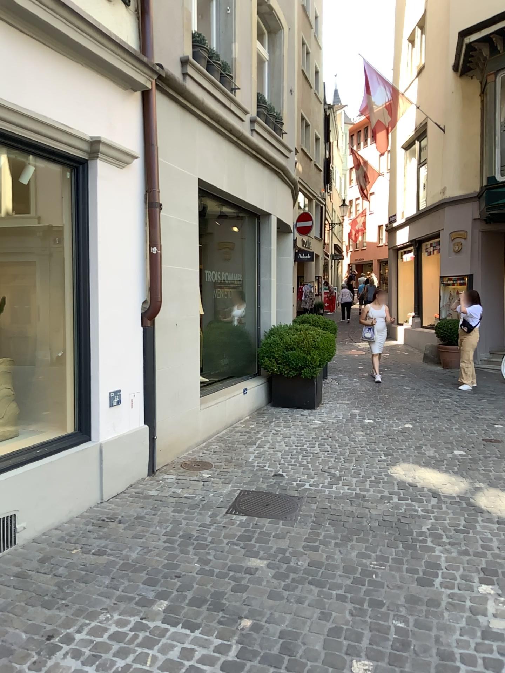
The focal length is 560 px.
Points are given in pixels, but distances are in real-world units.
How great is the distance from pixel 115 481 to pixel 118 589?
145 cm

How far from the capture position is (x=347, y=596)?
292cm

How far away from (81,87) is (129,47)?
585 millimetres

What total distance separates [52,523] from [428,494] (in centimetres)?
279

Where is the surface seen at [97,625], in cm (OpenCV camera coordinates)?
(-73, 136, 262)

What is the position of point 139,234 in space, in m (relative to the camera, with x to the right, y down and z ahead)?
(-0.95, -0.83, 4.64)

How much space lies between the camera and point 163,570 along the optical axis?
3.13m

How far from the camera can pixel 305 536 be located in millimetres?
3617

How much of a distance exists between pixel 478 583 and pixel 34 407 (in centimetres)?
354

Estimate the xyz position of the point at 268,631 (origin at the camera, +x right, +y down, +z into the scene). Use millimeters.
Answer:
(69, 1384, 2613)

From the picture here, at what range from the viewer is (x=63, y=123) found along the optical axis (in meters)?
3.62

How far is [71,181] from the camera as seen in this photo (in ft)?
13.5

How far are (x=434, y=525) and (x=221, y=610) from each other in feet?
5.75

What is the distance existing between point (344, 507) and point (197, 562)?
1.33 metres

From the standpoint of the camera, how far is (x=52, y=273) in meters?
4.59

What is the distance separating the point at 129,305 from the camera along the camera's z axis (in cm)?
452

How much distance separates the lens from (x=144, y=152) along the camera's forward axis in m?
4.60

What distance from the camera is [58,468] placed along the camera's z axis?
3.70 metres
